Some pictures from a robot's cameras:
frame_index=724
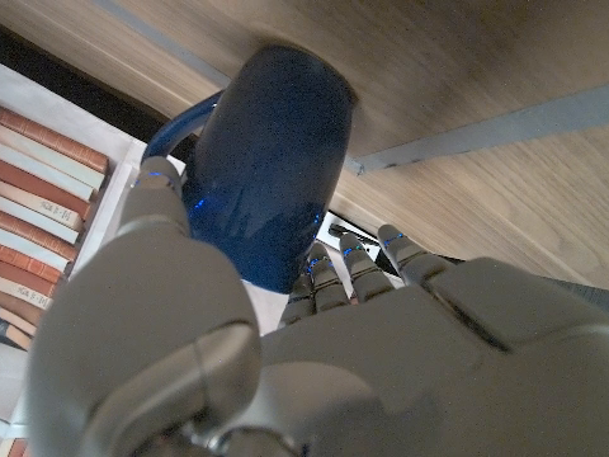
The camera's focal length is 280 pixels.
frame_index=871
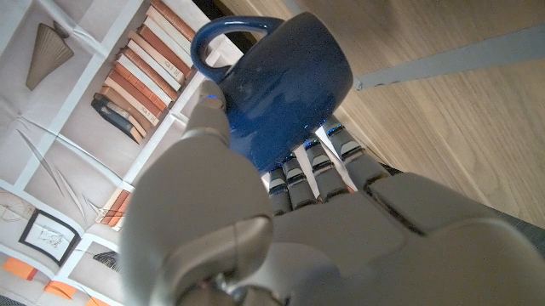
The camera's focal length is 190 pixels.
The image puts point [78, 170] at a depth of 434 mm.
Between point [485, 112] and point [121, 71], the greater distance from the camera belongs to point [121, 71].
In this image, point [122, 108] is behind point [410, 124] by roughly 185 mm.
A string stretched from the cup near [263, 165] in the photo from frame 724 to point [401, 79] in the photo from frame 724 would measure 69 mm.
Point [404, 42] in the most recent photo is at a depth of 149 mm.
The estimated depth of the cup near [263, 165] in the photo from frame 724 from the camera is 114 mm.
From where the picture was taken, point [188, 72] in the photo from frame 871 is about 403 mm away.
